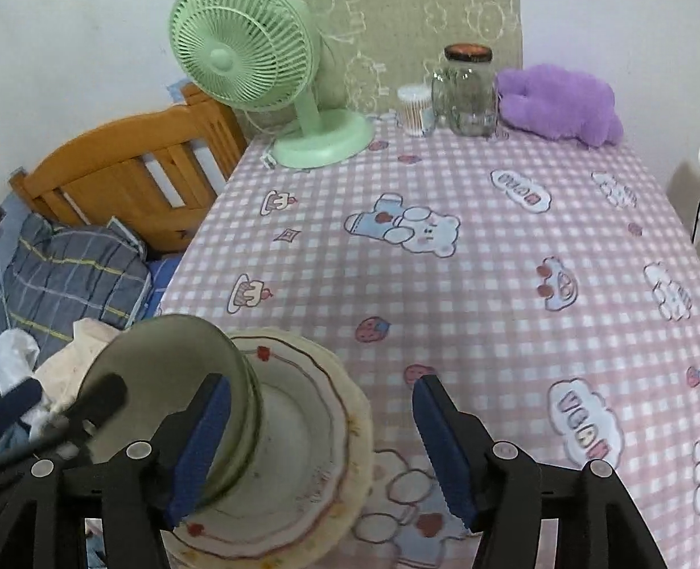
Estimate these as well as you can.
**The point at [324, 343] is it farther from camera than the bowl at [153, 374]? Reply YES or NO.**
YES

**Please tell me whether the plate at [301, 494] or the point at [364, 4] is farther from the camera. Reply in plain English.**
The point at [364, 4] is farther.

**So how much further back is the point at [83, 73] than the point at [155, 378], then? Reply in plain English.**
33.9cm more distance.

